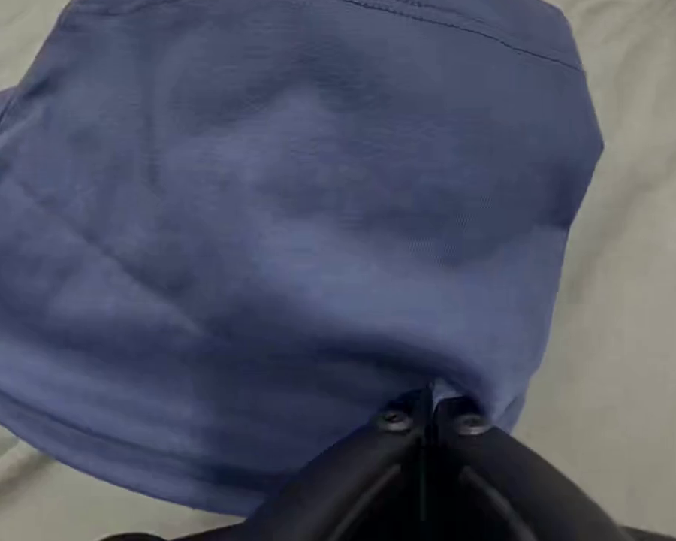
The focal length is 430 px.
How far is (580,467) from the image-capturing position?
109 mm

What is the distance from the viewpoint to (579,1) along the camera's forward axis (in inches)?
6.17

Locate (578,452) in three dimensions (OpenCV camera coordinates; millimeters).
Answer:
(69, 59, 109)

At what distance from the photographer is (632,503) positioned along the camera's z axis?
0.333ft

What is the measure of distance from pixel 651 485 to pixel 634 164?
11.8 cm

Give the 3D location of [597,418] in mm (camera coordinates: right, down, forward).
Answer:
(76, 49, 111)

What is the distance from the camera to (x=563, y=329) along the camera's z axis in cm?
12.0

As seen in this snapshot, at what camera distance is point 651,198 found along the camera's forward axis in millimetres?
126

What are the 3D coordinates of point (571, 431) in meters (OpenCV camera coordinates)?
(0.068, 0.052, 0.111)

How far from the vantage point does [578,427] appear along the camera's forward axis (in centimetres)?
11.1

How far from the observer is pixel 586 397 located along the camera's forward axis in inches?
4.45

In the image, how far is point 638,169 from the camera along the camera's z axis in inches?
5.11

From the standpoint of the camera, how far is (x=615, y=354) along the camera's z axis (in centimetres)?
11.4
